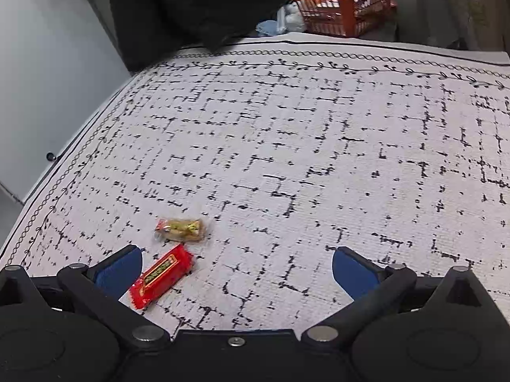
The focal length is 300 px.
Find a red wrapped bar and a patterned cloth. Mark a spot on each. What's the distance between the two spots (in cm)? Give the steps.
Red wrapped bar: pixel (162, 275), depth ≈ 23.9 cm
Patterned cloth: pixel (307, 161), depth ≈ 28.0 cm
Offset across the image ≈ 16.5 cm
Depth offset = 28.0 − 23.9 = 4.1 cm
Total distance = √(offset across the image² + depth offset²) = √(16.5² + 4.1²) = 17.0 cm
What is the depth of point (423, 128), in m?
0.246
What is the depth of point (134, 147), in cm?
39.4
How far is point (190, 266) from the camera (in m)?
0.247
